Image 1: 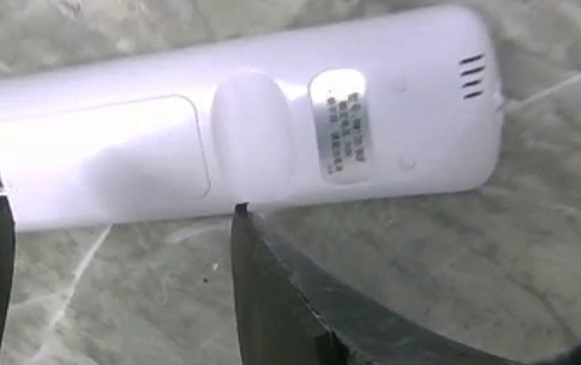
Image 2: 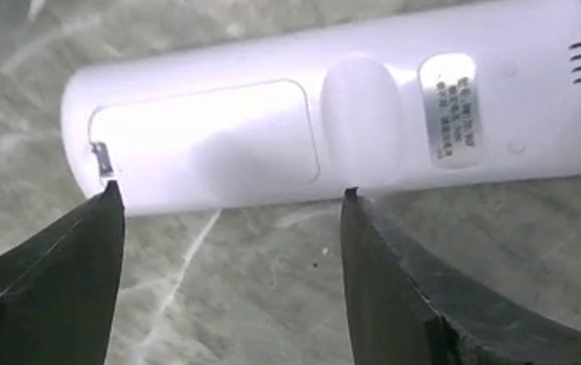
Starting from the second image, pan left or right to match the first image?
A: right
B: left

A

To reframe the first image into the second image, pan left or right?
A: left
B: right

A

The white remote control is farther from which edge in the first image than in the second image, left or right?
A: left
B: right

B

